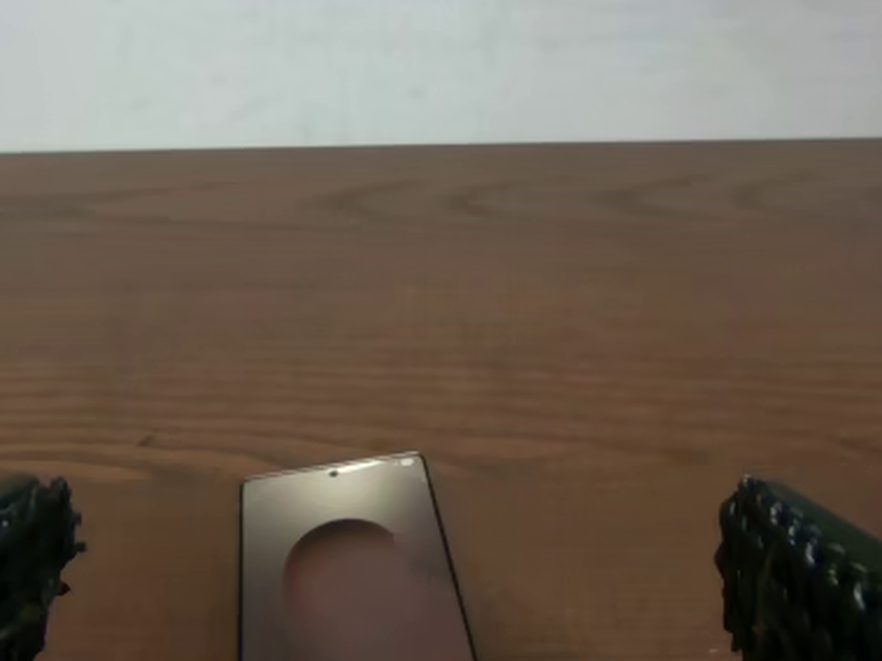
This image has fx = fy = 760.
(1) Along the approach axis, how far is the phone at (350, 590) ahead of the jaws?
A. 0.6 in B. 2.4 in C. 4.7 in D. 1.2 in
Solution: C
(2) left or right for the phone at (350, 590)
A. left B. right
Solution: A
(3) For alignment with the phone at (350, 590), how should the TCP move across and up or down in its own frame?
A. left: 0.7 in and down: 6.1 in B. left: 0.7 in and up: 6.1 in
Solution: A
